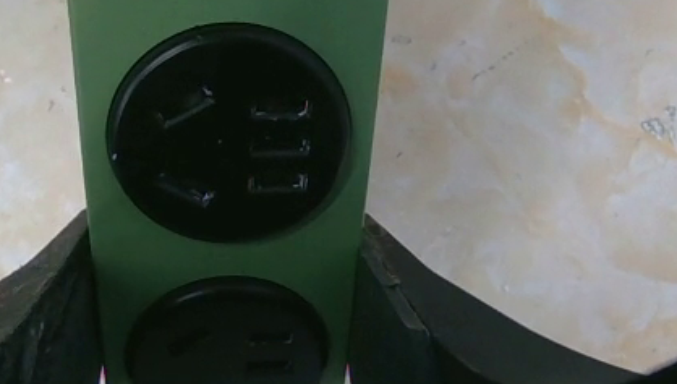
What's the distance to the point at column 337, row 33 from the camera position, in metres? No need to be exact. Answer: I'd say 0.10 metres.
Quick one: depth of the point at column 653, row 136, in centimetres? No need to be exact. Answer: 24 centimetres, roughly.
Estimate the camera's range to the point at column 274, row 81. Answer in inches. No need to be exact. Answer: Maybe 4 inches.
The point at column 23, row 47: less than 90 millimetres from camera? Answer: No.
